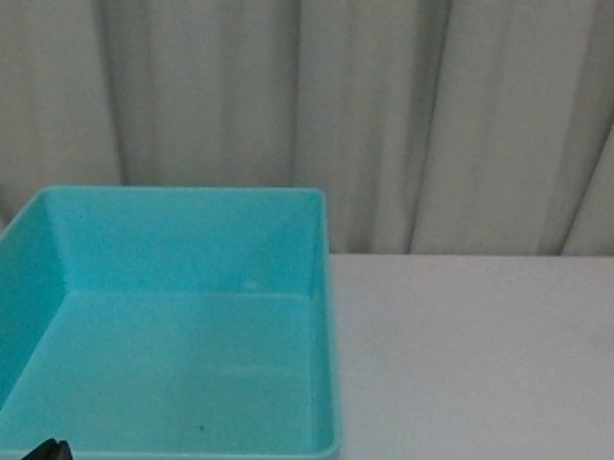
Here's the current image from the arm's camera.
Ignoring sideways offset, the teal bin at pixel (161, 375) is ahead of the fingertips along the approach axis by 0.34 metres.
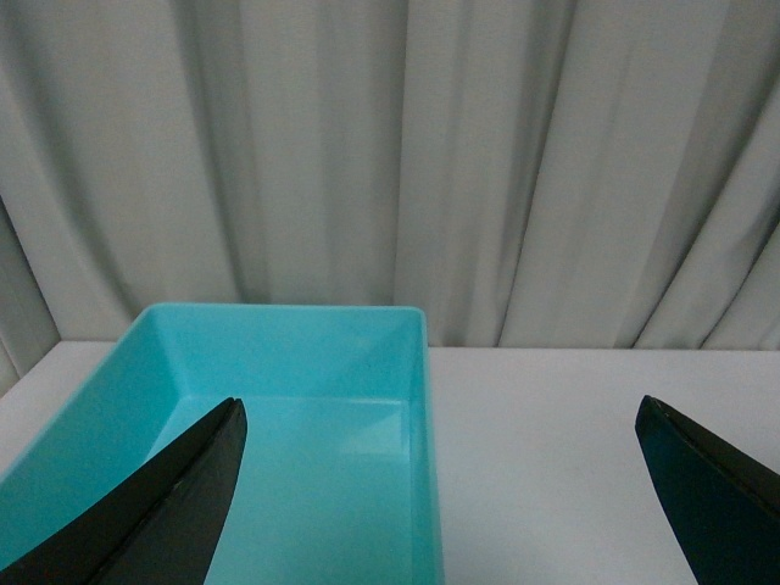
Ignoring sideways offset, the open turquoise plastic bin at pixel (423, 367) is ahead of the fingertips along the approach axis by 0.21 metres.
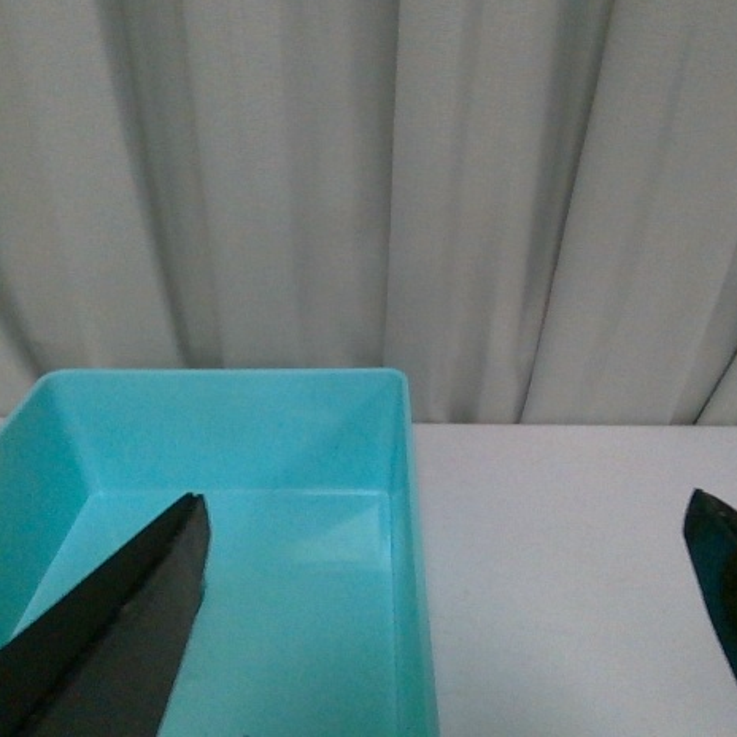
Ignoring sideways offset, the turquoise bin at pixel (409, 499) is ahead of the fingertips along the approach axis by 0.17 metres.
